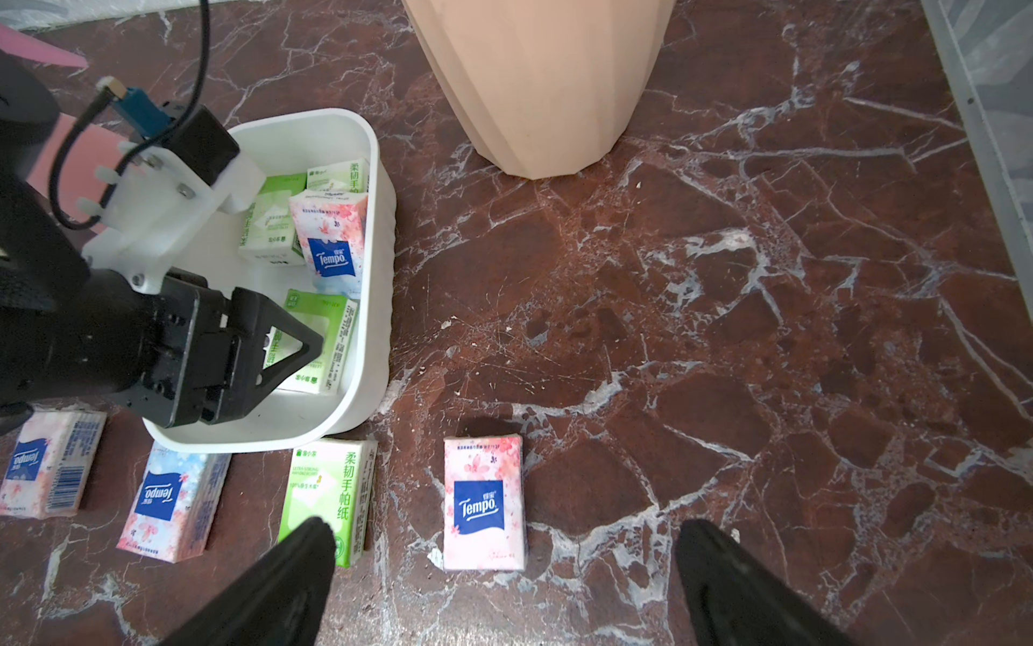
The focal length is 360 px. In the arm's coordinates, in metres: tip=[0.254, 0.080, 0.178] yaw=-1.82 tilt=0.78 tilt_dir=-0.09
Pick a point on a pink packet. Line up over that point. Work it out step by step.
Pink packet: pixel (482, 461)
Spot straight below the gripper: (544, 479)
Offset right in the picture: about -0.038 m
Offset up in the picture: about 0.013 m
Picture right, in the arm's axes = (cos(yaw), sin(yaw)) = (cos(-1.82), sin(-1.82)) = (-0.247, -0.969)
Picture up, in the arm's axes = (-sin(yaw), cos(yaw)) = (0.969, -0.247)
Move = offset right * picture right + offset up * picture up = -0.038 * (-0.247, -0.969) + 0.013 * (0.969, -0.247) = (0.022, 0.034) m
New position = tip + move = (0.254, 0.080) + (0.022, 0.034) = (0.276, 0.114) m
Length of the move = sqrt(0.022^2 + 0.034^2) = 0.040 m
Lined up before the move (within 0.02 m)? 0.040 >= 0.02, so no
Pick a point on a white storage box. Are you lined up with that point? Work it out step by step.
White storage box: pixel (292, 142)
Spot straight below the gripper: (544, 479)
Offset right in the picture: about -0.206 m
Offset up in the picture: about 0.254 m
Picture right, in the arm's axes = (cos(yaw), sin(yaw)) = (cos(-1.82), sin(-1.82)) = (-0.247, -0.969)
Picture up, in the arm's axes = (-sin(yaw), cos(yaw)) = (0.969, -0.247)
Move = offset right * picture right + offset up * picture up = -0.206 * (-0.247, -0.969) + 0.254 * (0.969, -0.247) = (0.297, 0.137) m
New position = tip + move = (0.254, 0.080) + (0.297, 0.137) = (0.551, 0.217) m
Length of the move = sqrt(0.297^2 + 0.137^2) = 0.327 m
Lined up (within 0.02 m)? 0.327 >= 0.02, so no
